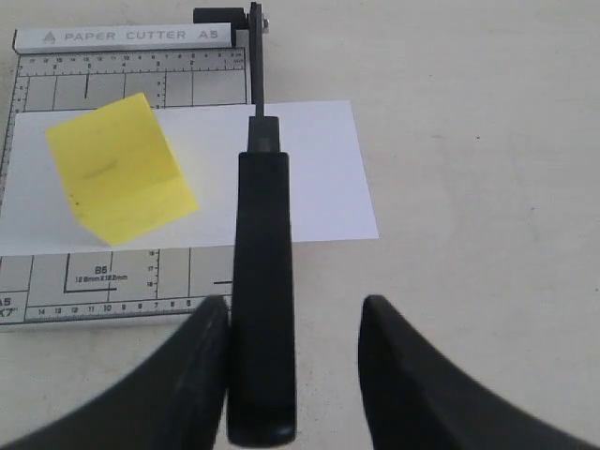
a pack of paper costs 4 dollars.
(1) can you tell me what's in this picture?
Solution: a paper cutter with a long black handle sits on a pale surface with a white sheet and a yellow piece of paper on it, and two dark gripper fingers show at the bottom.
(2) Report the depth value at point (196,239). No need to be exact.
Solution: 308 mm.
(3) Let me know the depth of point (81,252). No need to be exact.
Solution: 304 mm.
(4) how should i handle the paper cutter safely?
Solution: hold the handle, avoid the blade
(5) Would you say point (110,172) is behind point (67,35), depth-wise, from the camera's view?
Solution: No.
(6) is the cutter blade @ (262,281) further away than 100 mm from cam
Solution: Yes.
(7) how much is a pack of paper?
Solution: a pack of paper costs 4 dollars.
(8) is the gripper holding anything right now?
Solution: no, its fingers look open
